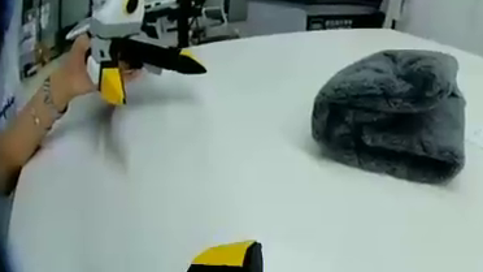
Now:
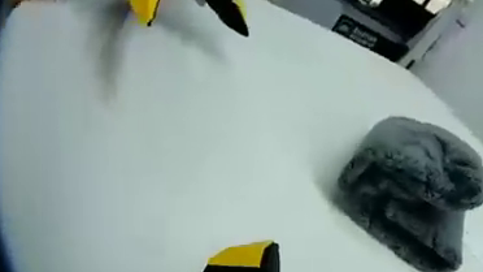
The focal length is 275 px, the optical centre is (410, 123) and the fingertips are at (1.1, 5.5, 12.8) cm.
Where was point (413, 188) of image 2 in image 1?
[375, 105]
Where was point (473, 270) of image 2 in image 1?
out of view
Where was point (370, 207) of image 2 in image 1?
[352, 144]
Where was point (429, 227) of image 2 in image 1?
[412, 136]
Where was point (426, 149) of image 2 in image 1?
[375, 67]
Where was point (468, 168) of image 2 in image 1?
[417, 62]
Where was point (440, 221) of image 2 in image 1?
[423, 126]
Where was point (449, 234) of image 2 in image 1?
[439, 135]
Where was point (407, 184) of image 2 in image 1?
[367, 104]
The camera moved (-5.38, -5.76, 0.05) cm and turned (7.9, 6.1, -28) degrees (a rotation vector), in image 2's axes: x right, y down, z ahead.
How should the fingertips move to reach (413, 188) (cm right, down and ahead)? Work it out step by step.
Same point in image 1: (375, 105)
Lens distortion: small
Without the rotation = (375, 105) rotated by (-7.9, -6.1, 28) degrees = (350, 120)
Disparity in y = 120 − 188 = -68 px
Pixels from centre = 120 − 123 = -3 px
Depth = (focal length × move down − pixels from centre × move ahead) ÷ disparity = (275 × (-5.76) − (-3) × 0.05) ÷ (-68) = (-1584 − (-0.15)) ÷ (-68) = -1583.85 ÷ (-68) = 23.3 cm
Right of the camera = (x − centre x) × depth ÷ focal length = (413 − 410) × 23.3 ÷ 275 = 0.3 cm
Down from the camera = (y − centre y) × depth ÷ focal length = (188 − 123) × 23.3 ÷ 275 = 5.5 cm
Offset = (right, down, depth) − fingertips = (0.3, 5.5, 23.3) − (1.1, 5.5, 12.8) = (-0.8, 0.0, 10.5) cm
Between the fingers? no
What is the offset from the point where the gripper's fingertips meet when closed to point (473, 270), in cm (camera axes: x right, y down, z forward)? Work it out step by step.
Same point in image 1: out of view, so can't triangulate
Depth ≈ 28.6 cm
Right of the camera ≈ 7.4 cm
Down from the camera ≈ 17.2 cm
Offset = (right, down, depth) − fingertips = (7.4, 17.2, 28.6) − (1.1, 5.5, 12.8) = (6.3, 11.7, 15.8) cm
Between the fingers? no
